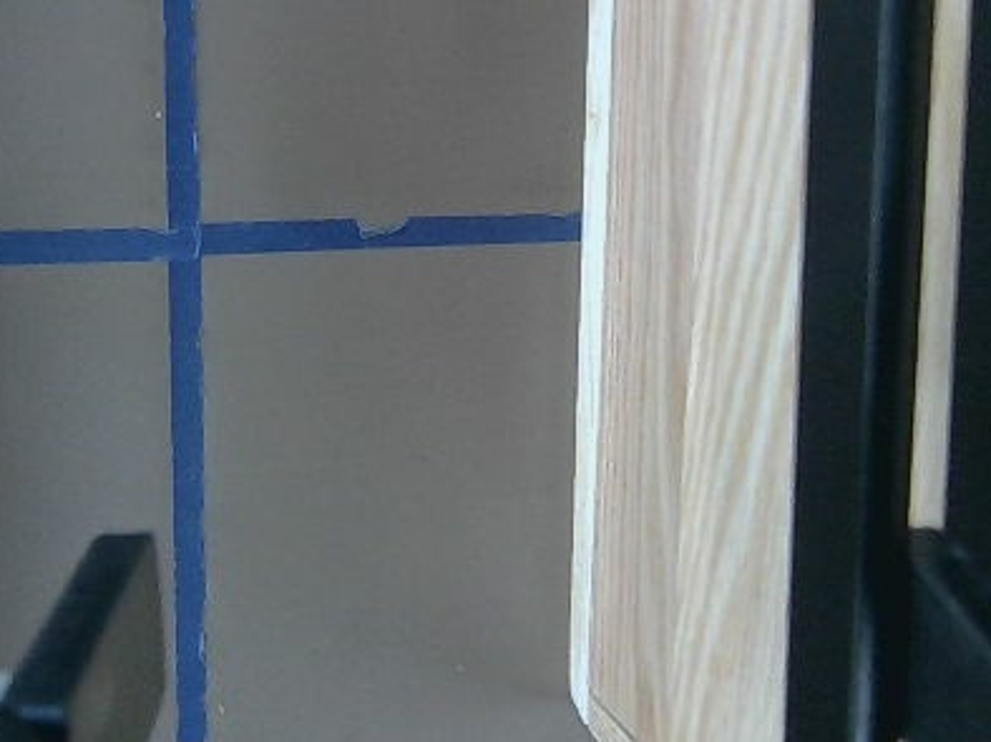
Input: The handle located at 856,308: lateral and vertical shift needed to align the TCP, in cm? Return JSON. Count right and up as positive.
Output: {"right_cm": 3.7, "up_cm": 4.0}
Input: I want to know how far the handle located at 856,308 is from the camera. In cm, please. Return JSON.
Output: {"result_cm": 13.0}
